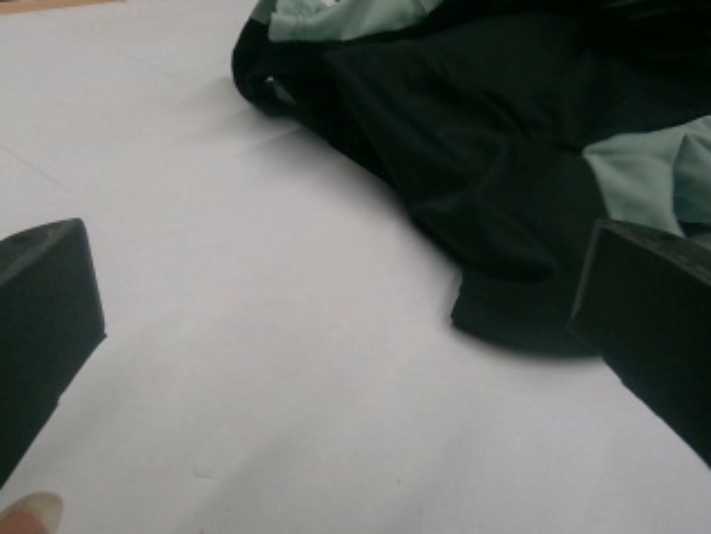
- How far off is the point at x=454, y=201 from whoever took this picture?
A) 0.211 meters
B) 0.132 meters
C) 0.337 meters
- A
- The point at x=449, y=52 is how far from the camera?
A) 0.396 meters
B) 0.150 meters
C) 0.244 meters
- C
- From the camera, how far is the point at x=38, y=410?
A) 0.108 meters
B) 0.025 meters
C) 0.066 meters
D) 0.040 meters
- C
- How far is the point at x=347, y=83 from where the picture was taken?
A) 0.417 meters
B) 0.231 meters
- B
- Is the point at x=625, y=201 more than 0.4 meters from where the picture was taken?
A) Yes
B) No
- B
